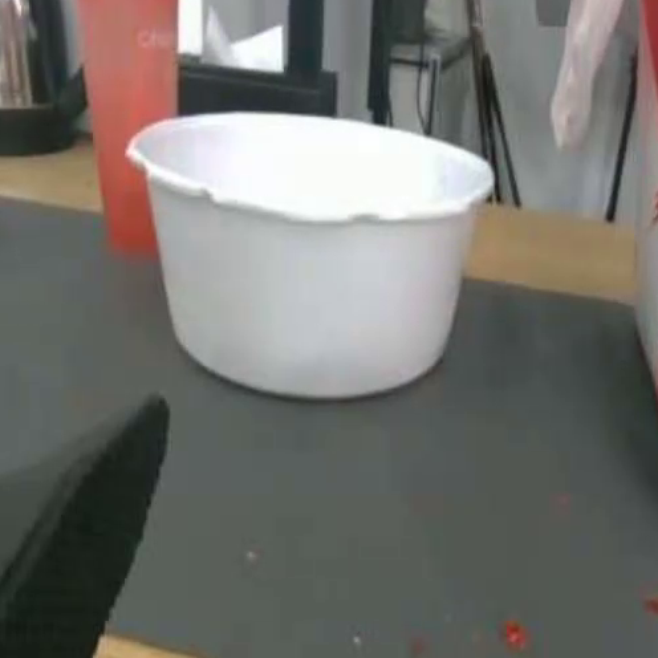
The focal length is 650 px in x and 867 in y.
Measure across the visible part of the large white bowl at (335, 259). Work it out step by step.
Physical size ~ 17.7 cm
Edges: (157, 243), (461, 271)
Size in pixels = sqrt((461 - 157)**2 + (271 - 243)**2) = 305 px
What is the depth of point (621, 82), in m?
2.691
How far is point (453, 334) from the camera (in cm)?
47.4
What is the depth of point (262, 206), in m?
0.318
